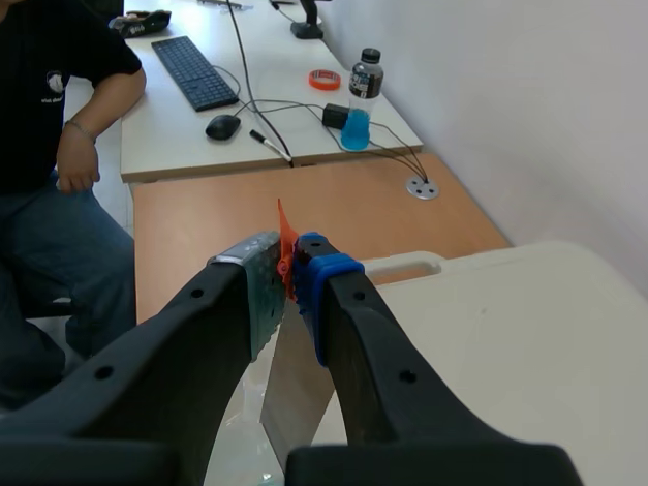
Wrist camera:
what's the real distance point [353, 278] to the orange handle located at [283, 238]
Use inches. 1.4 inches.
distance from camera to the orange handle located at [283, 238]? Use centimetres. 12.7 centimetres.
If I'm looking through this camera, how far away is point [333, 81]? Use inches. 44.8 inches.
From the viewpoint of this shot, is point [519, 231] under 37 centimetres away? No.
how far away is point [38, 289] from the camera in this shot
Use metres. 0.944 metres.
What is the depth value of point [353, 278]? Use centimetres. 10.0 centimetres.
